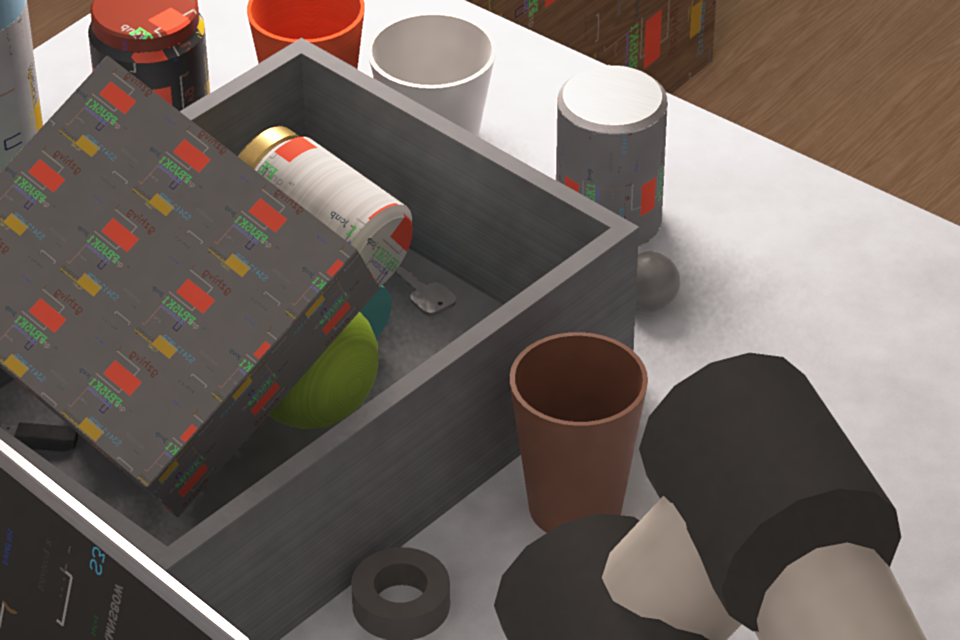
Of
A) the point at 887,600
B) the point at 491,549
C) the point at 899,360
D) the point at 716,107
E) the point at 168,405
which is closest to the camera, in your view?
the point at 887,600

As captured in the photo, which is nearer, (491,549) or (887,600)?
(887,600)

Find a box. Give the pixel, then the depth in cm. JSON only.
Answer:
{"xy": [160, 285], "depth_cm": 163.6}

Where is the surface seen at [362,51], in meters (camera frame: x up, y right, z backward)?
(0.201, -0.088, -2.107)

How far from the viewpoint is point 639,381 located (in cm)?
168.4

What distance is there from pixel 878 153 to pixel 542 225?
173.5cm

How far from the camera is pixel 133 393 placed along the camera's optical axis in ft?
5.298

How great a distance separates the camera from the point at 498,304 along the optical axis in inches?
74.21

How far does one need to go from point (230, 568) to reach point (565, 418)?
25.6cm

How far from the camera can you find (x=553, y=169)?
1999mm

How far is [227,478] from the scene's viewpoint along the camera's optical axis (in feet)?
5.778

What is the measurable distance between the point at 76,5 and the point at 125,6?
1.786 meters

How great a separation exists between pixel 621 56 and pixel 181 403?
188.0 cm

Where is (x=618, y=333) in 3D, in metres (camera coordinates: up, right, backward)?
(-0.009, 0.089, -1.804)

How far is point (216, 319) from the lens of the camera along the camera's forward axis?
162.1 cm

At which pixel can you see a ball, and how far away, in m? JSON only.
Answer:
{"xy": [656, 281], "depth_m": 1.857}

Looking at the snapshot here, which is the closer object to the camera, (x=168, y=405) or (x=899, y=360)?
(x=168, y=405)

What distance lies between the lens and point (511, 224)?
183.3 centimetres

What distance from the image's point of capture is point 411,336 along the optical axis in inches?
73.27
